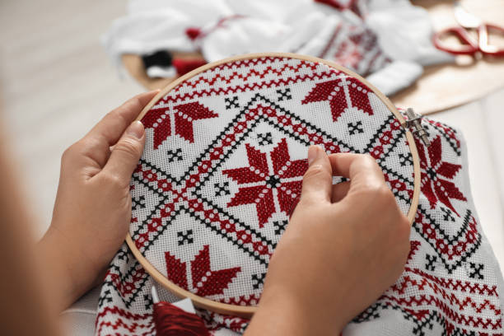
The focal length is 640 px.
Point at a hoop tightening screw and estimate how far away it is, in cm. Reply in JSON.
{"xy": [417, 126], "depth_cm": 46.5}
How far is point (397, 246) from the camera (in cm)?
40.7
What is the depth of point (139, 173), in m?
0.465
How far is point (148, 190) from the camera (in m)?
0.459
